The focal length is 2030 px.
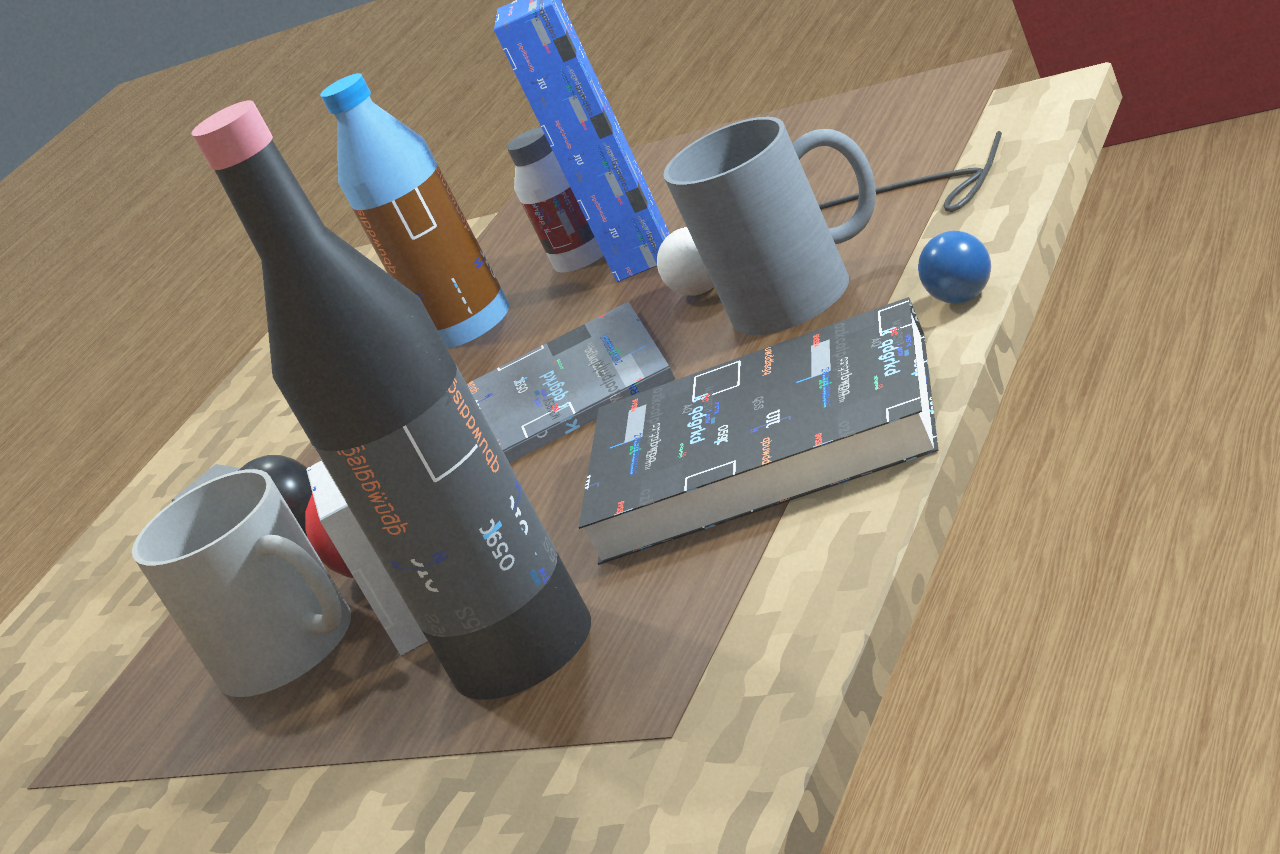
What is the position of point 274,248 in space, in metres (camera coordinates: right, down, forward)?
(-0.160, -0.078, 0.887)

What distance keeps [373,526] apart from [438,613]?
0.053 m

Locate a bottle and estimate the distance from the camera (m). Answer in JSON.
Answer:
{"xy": [400, 433], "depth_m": 0.907}

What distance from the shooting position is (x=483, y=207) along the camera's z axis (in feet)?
14.575

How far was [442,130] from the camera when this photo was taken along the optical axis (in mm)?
5072

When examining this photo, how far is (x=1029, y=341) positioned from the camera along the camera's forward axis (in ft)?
9.600

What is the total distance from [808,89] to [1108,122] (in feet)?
9.690

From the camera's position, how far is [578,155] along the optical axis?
1.306 meters

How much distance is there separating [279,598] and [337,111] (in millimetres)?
388

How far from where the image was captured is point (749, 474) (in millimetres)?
1011

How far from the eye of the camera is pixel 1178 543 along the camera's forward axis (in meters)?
2.375

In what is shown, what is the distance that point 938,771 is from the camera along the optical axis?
2.213 m

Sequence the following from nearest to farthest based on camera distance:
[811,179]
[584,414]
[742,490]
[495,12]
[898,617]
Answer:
1. [898,617]
2. [742,490]
3. [584,414]
4. [811,179]
5. [495,12]

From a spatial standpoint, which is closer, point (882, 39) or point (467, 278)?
point (467, 278)

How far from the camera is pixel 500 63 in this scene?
536.9cm

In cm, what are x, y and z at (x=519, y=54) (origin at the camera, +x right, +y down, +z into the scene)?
(-7.6, -23.4, 127.4)

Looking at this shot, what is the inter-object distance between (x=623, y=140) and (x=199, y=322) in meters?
3.412

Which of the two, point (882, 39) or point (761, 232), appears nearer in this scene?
point (761, 232)
